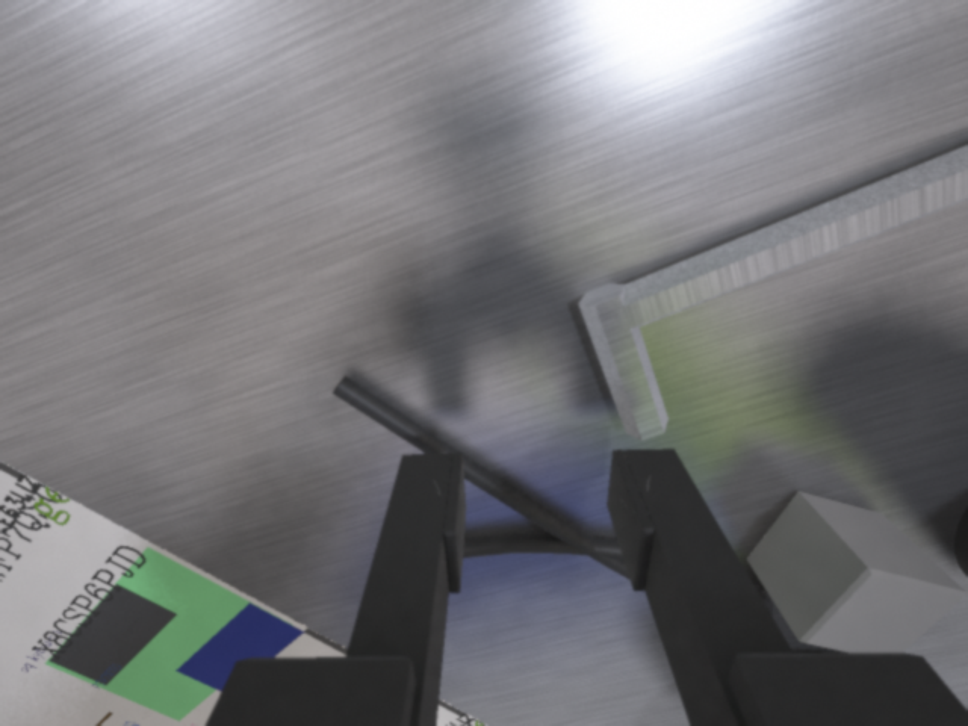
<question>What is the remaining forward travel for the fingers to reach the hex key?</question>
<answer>1.1 centimetres.</answer>
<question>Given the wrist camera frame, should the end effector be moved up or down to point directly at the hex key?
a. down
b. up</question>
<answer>b</answer>
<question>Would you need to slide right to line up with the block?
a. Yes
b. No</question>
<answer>a</answer>
